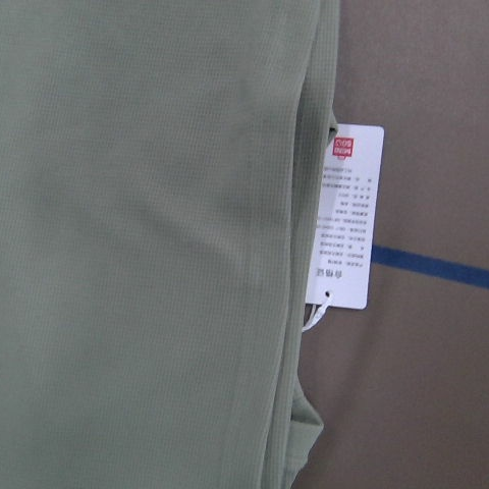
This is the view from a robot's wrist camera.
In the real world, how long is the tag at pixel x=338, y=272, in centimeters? The longest side of the tag at pixel x=338, y=272 is approximately 9.9 centimeters.
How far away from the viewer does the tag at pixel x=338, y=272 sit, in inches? The range from the camera to the tag at pixel x=338, y=272 is 10.1 inches.
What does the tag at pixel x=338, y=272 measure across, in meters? The true width of the tag at pixel x=338, y=272 is 0.030 meters.
